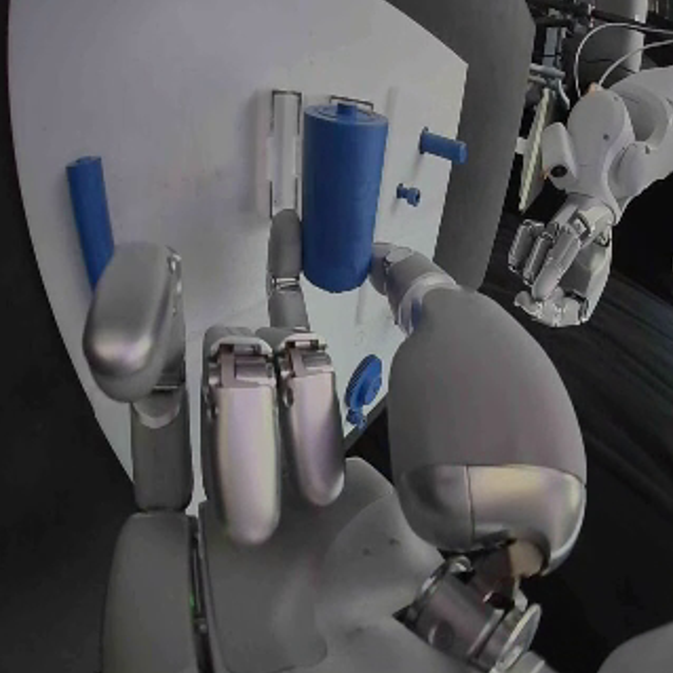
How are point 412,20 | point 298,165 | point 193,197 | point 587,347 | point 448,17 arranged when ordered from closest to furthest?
point 193,197 < point 298,165 < point 412,20 < point 448,17 < point 587,347

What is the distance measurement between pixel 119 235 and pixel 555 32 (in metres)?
1.598

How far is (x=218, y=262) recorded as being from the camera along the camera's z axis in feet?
0.478

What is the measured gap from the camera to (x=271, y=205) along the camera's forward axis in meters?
0.141

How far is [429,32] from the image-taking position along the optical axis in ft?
0.607

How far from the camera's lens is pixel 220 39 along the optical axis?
3.67 inches

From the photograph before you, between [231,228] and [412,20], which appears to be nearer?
[231,228]

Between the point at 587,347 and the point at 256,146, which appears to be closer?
the point at 256,146

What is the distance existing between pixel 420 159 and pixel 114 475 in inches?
12.64

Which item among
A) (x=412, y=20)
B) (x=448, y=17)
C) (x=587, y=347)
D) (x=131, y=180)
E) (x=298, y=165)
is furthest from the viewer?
(x=587, y=347)

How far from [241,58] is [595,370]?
1.462 metres

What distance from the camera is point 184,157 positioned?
4.28 inches

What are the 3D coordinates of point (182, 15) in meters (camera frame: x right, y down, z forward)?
(-0.067, -0.106, 0.077)

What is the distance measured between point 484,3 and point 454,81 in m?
0.130

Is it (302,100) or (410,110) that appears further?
(410,110)

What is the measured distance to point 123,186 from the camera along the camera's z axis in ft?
0.308

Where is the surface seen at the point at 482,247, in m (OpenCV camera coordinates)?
(0.334, -0.158, 0.579)

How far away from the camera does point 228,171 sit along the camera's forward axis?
0.420 ft

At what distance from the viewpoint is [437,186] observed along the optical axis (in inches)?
11.54

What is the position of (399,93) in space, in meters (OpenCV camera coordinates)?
(0.049, -0.151, 0.184)

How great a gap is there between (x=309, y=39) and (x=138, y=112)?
0.098 metres

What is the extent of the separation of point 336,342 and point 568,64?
163.1 cm

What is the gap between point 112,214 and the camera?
95mm
